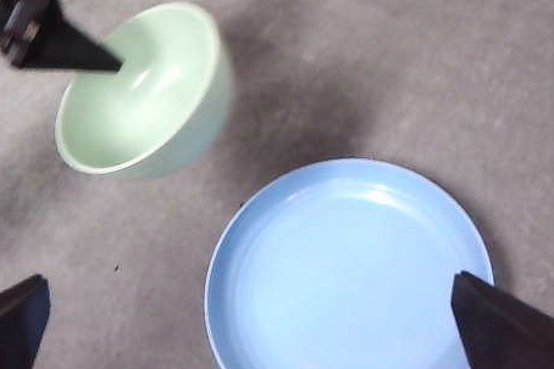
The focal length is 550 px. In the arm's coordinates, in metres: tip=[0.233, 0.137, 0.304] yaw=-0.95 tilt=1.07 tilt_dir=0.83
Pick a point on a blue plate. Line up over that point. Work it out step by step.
Blue plate: pixel (349, 295)
Spot straight below the gripper: below the picture
Error right in the picture ~ -0.022 m
Error up in the picture ~ 0.114 m
Picture right, in the arm's axes = (cos(yaw), sin(yaw)) = (cos(-0.95), sin(-0.95)) = (0.582, -0.813)
Picture up, in the arm's axes = (-sin(yaw), cos(yaw)) = (0.813, 0.582)
Move = error right * picture right + error up * picture up = -0.022 * (0.582, -0.813) + 0.114 * (0.813, 0.582) = (0.080, 0.084) m
Goal = tip + move = (0.233, 0.137) + (0.080, 0.084) = (0.313, 0.221) m
Length of the move = sqrt(0.080**2 + 0.084**2) = 0.116 m
Lined up to begin with (within 0.02 m)? 0.116 >= 0.02, so no
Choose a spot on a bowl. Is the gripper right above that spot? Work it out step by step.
Bowl: pixel (144, 90)
Spot straight below the gripper: below the picture
Error right in the picture ~ -0.144 m
Error up in the picture ~ 0.253 m
Picture right, in the arm's axes = (cos(yaw), sin(yaw)) = (cos(-0.95), sin(-0.95)) = (0.582, -0.813)
Picture up, in the arm's axes = (-sin(yaw), cos(yaw)) = (0.813, 0.582)
Move = error right * picture right + error up * picture up = -0.144 * (0.582, -0.813) + 0.253 * (0.813, 0.582) = (0.122, 0.264) m
Goal = tip + move = (0.233, 0.137) + (0.122, 0.264) = (0.355, 0.401) m
Length of the move = sqrt(0.122**2 + 0.264**2) = 0.291 m
Lined up (within 0.02 m)? 0.291 >= 0.02, so no
